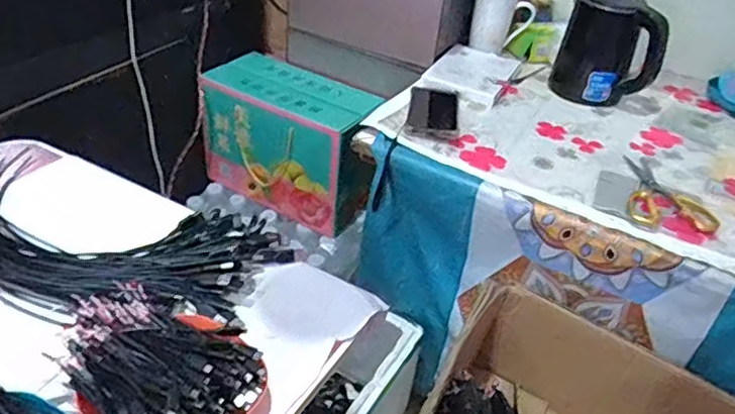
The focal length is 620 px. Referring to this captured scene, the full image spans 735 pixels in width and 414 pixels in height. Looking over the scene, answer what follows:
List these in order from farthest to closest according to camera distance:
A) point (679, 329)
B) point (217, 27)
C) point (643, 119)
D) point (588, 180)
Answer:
point (217, 27), point (643, 119), point (588, 180), point (679, 329)

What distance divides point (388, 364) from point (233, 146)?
0.533 m

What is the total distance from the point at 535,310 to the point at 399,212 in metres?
0.242

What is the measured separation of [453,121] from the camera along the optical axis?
3.247 ft

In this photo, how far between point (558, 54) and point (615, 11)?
0.552 feet

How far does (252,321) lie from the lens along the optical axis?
24.43 inches

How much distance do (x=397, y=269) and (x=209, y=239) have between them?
384 mm

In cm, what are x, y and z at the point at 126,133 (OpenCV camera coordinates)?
(-40.6, -12.3, 103.8)

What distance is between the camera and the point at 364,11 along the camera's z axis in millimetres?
1071

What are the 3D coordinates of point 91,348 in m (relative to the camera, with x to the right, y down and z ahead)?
(-0.232, 0.119, 0.518)

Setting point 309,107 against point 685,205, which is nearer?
point 685,205

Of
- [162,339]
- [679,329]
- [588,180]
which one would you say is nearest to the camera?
[162,339]

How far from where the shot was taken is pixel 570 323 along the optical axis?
0.850 m

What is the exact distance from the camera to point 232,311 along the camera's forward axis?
2.049 ft

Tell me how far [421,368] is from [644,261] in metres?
0.444

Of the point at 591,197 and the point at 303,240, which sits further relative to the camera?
the point at 303,240

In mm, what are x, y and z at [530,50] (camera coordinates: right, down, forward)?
(313, -300, 1182)

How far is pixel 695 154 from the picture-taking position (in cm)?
95.2

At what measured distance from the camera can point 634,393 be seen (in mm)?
844

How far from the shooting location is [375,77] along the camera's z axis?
118.3cm

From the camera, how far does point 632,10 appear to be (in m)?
0.949

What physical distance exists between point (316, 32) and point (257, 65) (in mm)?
127

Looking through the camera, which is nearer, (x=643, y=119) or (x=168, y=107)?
(x=643, y=119)
